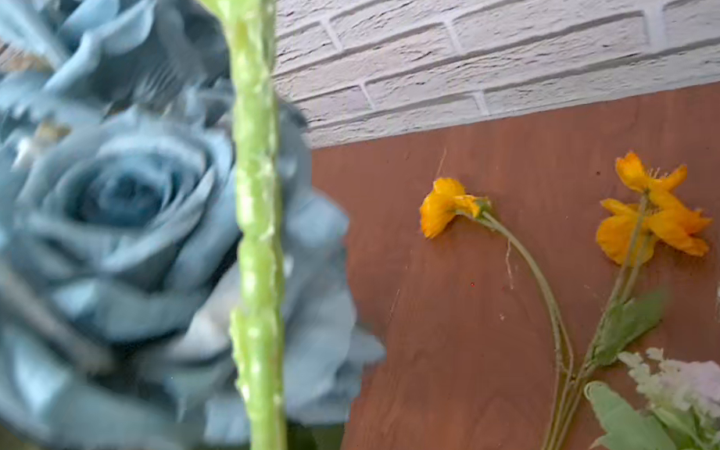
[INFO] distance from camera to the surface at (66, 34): 12 centimetres
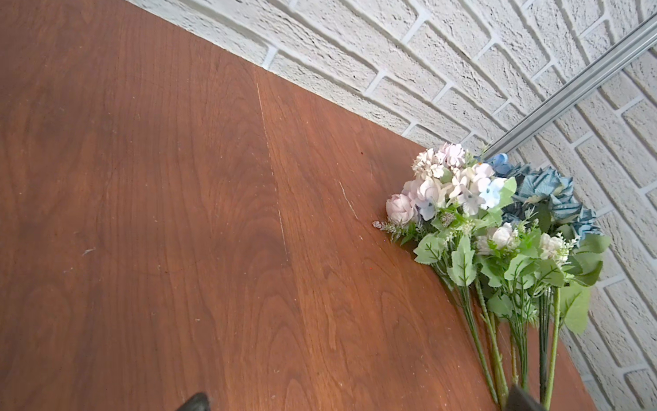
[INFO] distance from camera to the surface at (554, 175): 44 centimetres
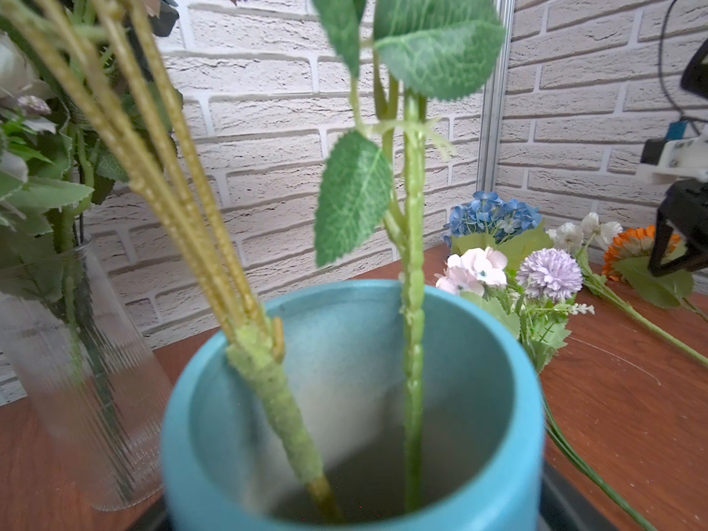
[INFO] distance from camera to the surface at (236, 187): 46 centimetres
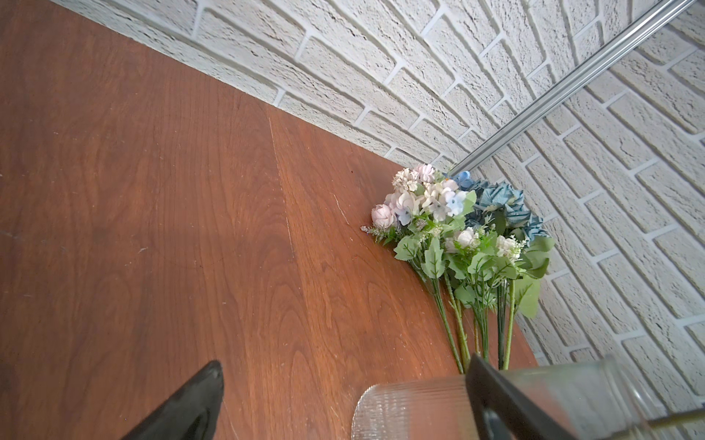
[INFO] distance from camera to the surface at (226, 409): 18 centimetres
